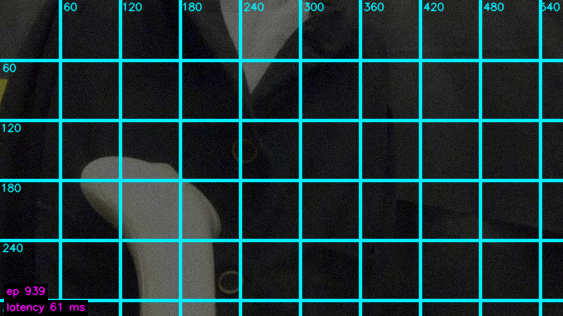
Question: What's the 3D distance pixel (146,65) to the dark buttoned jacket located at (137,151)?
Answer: Around 8.4 cm

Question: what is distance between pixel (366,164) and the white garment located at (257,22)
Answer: Around 20.2 cm

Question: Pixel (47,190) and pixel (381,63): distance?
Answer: Around 41.8 cm

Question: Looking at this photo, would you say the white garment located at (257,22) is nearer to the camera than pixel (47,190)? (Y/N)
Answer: N

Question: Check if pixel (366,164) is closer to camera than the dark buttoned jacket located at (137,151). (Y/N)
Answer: N

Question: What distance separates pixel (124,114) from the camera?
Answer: Around 22.4 cm

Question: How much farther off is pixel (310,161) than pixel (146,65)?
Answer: Around 6.5 cm

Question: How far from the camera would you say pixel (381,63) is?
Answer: Around 40.6 cm

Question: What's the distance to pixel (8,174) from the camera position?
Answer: Around 19.4 cm

